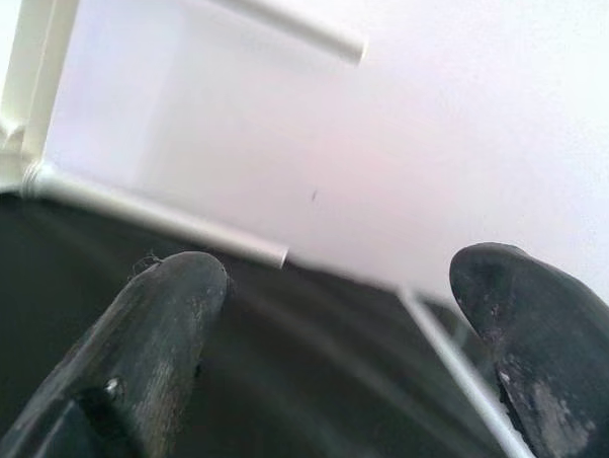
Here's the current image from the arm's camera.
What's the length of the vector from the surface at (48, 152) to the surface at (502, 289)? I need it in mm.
714
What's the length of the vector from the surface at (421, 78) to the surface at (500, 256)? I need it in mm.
607
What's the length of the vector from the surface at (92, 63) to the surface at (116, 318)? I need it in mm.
667
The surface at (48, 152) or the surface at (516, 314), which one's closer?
surface at (516, 314)
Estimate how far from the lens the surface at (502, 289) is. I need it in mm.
81
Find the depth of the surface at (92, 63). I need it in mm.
608
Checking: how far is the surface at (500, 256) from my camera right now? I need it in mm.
86
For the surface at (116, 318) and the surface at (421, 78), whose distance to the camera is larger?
surface at (421, 78)
